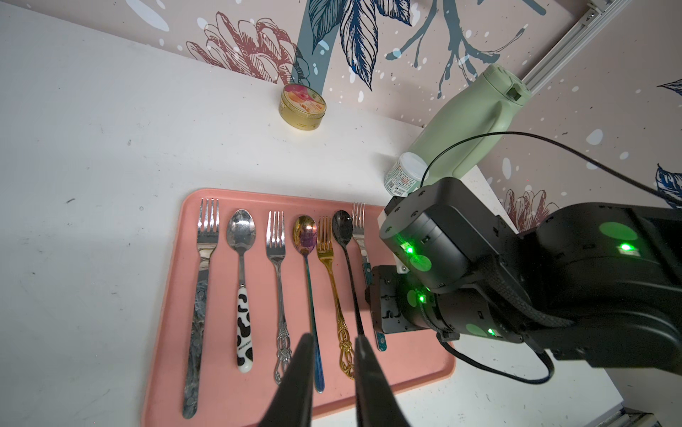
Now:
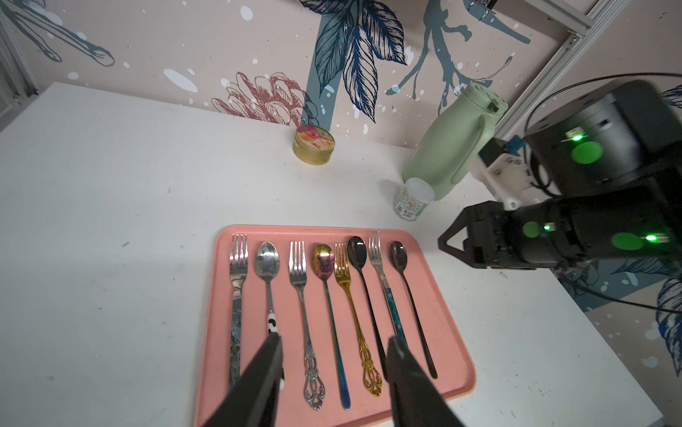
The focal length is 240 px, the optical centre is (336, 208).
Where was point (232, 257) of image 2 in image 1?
[201, 224]
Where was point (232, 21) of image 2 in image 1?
out of view
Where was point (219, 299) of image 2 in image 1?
[182, 269]
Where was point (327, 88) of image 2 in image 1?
[321, 43]
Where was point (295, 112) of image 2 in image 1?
[284, 69]
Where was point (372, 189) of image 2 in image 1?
[363, 162]
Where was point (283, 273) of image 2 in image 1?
[259, 245]
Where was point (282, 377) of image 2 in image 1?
[251, 357]
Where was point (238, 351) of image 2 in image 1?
[201, 327]
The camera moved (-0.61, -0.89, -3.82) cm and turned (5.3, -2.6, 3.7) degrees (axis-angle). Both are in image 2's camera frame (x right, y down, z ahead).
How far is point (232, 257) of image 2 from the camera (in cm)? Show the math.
In image 1: (201, 224)
Lens distortion: small
Without the rotation = (201, 224) rotated by (-5.3, 2.6, -3.7) degrees = (215, 254)
Parallax in x = 215 − 232 = -17 px
Pixels from centre = 215 − 336 = -121 px
Depth = (focal length × move right − pixels from centre × move ahead) ÷ parallax = (240 × (-0.61) − (-121) × (-3.82)) ÷ (-17) = (-146.4 − 462.22) ÷ (-17) = -608.62 ÷ (-17) = 35.8 cm
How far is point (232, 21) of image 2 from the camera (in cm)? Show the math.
In image 1: out of view, so can't triangulate
Estimated depth ≈ 48.8 cm
